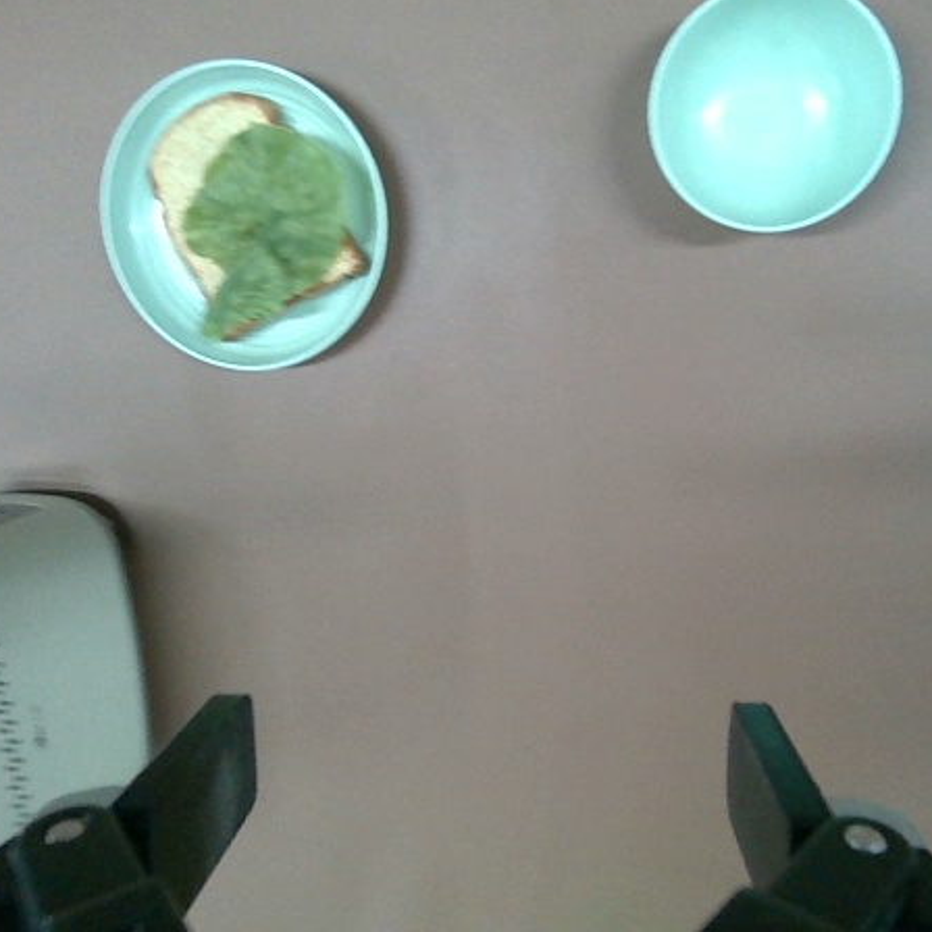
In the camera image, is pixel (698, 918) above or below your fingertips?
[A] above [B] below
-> [B]
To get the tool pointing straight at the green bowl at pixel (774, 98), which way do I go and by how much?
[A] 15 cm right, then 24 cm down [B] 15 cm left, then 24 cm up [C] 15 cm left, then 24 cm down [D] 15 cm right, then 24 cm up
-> [D]
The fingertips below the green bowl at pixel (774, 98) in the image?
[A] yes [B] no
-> [A]
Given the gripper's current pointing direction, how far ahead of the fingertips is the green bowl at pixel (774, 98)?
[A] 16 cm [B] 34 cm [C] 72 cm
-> [B]
